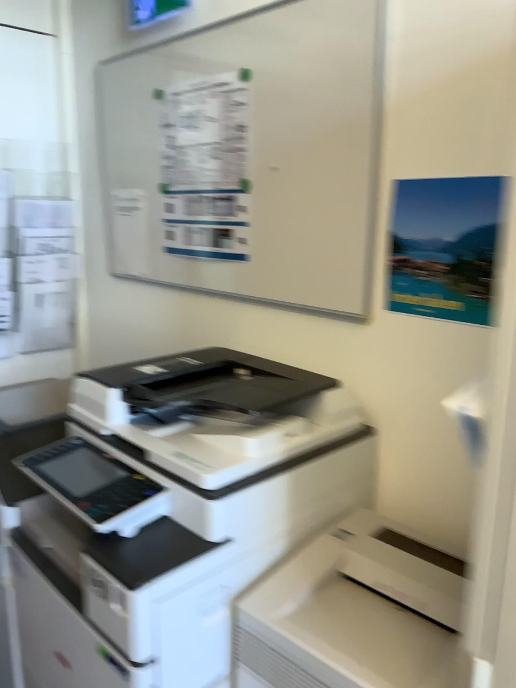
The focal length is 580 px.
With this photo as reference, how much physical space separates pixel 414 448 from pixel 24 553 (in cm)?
89

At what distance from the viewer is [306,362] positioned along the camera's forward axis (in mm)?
1557

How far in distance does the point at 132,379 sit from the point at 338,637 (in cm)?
76

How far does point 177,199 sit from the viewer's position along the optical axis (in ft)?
5.87

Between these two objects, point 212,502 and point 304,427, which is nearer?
point 212,502

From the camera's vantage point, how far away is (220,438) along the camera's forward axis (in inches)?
47.8

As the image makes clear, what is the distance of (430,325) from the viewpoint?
4.24 ft

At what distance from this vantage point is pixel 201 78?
1.73 metres

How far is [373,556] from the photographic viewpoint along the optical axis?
3.65ft

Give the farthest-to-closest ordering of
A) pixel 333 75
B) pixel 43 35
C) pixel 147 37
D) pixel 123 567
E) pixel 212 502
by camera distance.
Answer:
pixel 43 35, pixel 147 37, pixel 333 75, pixel 212 502, pixel 123 567

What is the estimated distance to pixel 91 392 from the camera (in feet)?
5.07

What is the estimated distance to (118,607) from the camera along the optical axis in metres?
1.01

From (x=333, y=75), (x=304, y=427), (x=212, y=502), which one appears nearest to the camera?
(x=212, y=502)

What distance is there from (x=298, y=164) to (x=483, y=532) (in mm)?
1076

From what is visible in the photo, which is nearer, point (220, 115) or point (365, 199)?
point (365, 199)

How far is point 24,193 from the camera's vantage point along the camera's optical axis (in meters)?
2.22

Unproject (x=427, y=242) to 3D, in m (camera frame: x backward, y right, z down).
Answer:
(-1.22, 0.36, -0.20)

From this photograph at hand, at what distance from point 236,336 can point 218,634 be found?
89 cm

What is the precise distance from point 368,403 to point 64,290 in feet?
4.68

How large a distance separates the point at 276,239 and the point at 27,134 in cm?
123

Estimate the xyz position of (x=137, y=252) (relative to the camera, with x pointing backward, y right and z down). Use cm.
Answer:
(-206, -43, -30)

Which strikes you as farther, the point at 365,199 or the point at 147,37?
the point at 147,37

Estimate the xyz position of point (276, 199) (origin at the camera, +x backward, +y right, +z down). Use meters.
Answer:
(-1.53, 0.05, -0.36)
